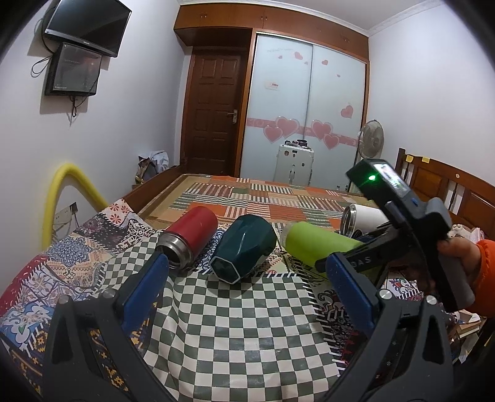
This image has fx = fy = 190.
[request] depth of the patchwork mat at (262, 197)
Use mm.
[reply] 1078 mm
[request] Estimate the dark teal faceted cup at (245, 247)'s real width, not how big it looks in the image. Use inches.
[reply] 2.4 in
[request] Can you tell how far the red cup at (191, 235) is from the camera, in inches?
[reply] 9.5 in
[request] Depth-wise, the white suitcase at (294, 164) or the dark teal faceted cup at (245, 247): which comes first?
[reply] the dark teal faceted cup
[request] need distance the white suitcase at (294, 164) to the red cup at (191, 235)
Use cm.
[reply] 166.9 cm
